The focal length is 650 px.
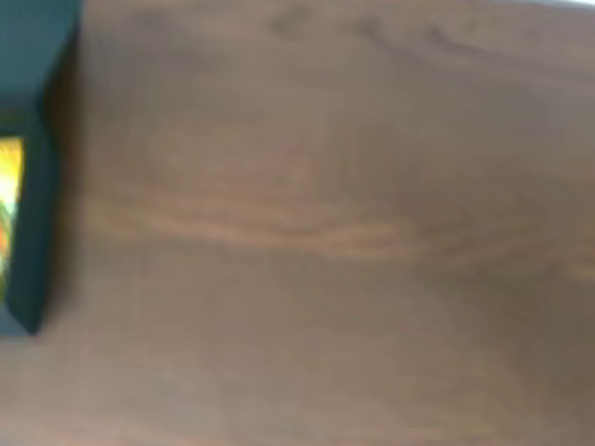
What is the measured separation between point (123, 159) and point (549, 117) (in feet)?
1.418

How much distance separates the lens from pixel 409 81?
2.250 feet

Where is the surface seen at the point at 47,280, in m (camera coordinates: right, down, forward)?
(-0.210, 0.049, 0.544)

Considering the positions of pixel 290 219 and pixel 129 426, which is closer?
pixel 129 426

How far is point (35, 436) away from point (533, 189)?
1.638 feet

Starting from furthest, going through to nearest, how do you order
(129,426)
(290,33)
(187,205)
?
(290,33), (187,205), (129,426)

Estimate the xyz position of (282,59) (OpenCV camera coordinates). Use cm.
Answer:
(-1.6, -16.6, 68.0)

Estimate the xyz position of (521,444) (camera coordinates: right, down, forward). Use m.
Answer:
(0.185, 0.183, 0.525)

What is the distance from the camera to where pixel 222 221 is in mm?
587

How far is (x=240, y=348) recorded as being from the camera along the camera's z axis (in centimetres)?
53.6

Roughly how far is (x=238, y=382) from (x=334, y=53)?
0.359 metres

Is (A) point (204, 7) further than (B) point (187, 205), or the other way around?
(A) point (204, 7)

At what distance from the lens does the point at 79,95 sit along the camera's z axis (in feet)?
2.070

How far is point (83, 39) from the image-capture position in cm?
66.3

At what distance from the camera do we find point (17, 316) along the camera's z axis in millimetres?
480

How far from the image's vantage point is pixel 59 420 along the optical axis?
0.492 metres

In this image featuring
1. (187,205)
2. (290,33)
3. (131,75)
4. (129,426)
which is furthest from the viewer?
(290,33)

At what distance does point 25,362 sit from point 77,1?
14.94 inches

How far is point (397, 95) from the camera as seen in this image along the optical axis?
2.217ft

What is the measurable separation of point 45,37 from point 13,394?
33.2 cm

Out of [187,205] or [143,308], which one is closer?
[143,308]

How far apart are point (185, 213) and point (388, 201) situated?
188 mm

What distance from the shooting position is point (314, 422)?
1.689 ft
